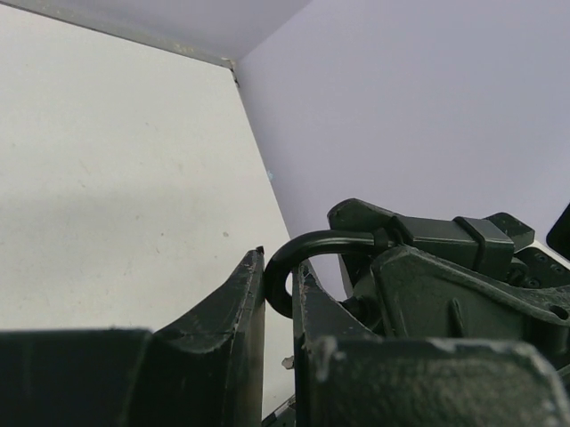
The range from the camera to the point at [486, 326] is 0.132 meters.
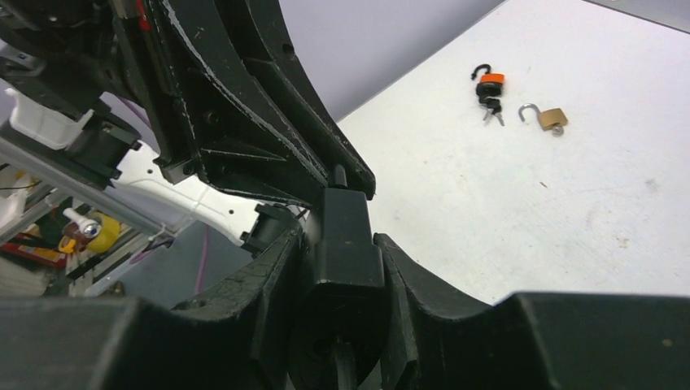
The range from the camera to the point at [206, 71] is 0.143 meters.
